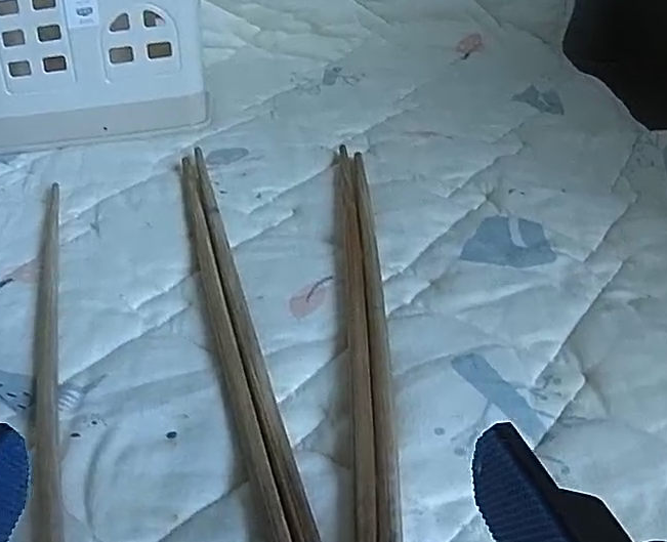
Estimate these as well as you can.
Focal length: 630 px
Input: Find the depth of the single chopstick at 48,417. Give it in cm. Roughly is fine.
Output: 19 cm
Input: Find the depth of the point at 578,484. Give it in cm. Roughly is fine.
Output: 18 cm
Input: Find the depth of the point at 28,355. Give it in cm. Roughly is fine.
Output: 22 cm
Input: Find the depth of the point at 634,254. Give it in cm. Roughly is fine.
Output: 27 cm
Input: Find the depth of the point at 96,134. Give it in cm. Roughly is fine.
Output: 35 cm
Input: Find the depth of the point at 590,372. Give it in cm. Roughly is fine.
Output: 22 cm
